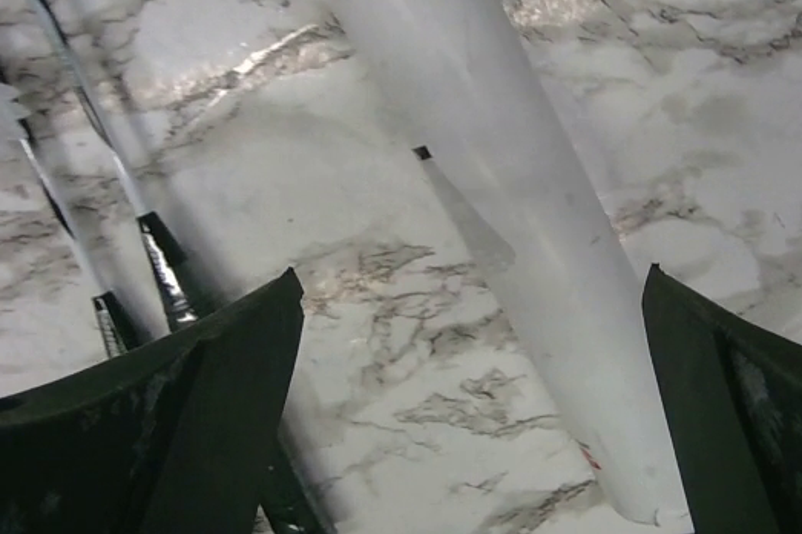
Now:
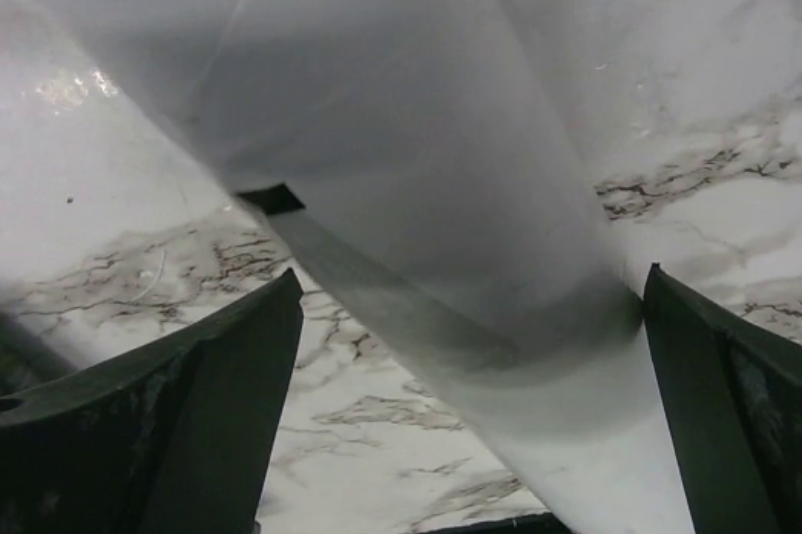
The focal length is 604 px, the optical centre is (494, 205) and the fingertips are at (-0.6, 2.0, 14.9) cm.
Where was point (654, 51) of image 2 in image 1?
[603, 141]
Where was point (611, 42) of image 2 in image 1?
[581, 135]
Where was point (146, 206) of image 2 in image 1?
[328, 226]
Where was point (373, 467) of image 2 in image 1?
[431, 477]
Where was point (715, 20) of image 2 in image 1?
[632, 124]
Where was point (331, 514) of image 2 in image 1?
out of view
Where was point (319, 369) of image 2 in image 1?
[405, 363]
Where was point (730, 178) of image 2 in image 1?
[660, 219]
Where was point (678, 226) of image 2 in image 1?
[635, 252]
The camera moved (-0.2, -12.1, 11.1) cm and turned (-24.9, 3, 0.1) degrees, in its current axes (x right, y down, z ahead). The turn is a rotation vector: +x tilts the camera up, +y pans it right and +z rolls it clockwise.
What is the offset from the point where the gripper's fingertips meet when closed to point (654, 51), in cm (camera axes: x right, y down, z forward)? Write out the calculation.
In image 1: (603, 141)
Lens distortion: small
With the camera's turn undone = (603, 141) rotated by (24.9, -3, -0.1) degrees = (584, -155)
Parallax in y = -155 - 51 = -206 px
Pixels from centre = -155 - 205 = -360 px
Depth = (focal length * move down - pixels from centre * move ahead) / parallax = (604 * (-12.1) - (-360) * 11.1) / (-206) = (-7308.4 - (-3996)) / (-206) = -3312.4 / (-206) = 16.1 cm
Right of the camera = (x - centre x) * depth / focal length = (654 - 494) * 16.1 / 604 = 4.3 cm
Down from the camera = (y - centre y) * depth / focal length = (51 - 205) * 16.1 / 604 = -4.1 cm
From the fingertips = (right, down, depth) - fingertips = (4.3, -4.1, 16.1) - (-0.6, 2.0, 14.9) = (4.9, -6.1, 1.2) cm
Between the fingers? no
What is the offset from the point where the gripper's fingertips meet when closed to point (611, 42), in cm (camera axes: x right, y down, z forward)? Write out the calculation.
In image 1: (581, 135)
Lens distortion: small
With the camera's turn undone = (581, 135) rotated by (24.9, -3, -0.1) degrees = (560, -164)
Parallax in y = -164 - 42 = -206 px
Pixels from centre = -164 - 205 = -369 px
Depth = (focal length * move down - pixels from centre * move ahead) / parallax = (604 * (-12.1) - (-369) * 11.1) / (-206) = (-7308.4 - (-4095.9)) / (-206) = -3212.5 / (-206) = 15.6 cm
Right of the camera = (x - centre x) * depth / focal length = (611 - 494) * 15.6 / 604 = 3.0 cm
Down from the camera = (y - centre y) * depth / focal length = (42 - 205) * 15.6 / 604 = -4.2 cm
From the fingertips = (right, down, depth) - fingertips = (3.0, -4.2, 15.6) - (-0.6, 2.0, 14.9) = (3.6, -6.2, 0.7) cm
Between the fingers? no
